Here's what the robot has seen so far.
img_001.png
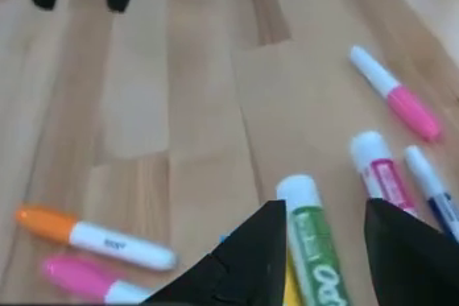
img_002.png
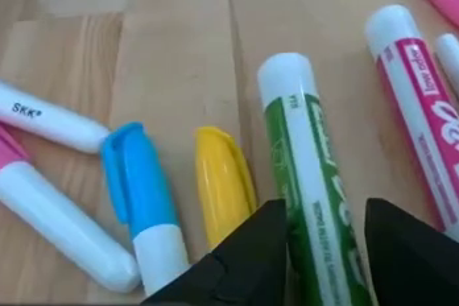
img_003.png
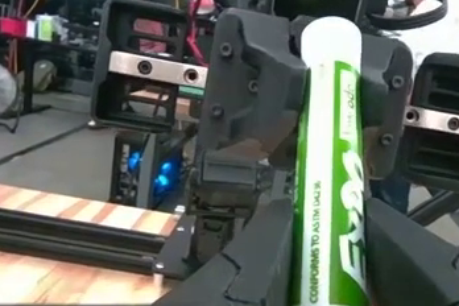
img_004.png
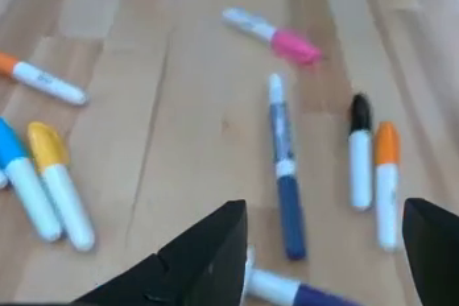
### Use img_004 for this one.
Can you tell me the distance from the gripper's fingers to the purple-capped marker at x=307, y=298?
9.0 centimetres away.

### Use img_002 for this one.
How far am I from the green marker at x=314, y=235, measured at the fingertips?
Estimated at 1.0 centimetres.

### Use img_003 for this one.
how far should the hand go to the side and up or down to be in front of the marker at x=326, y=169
Jog 0.2 centimetres left and 1.6 centimetres up.

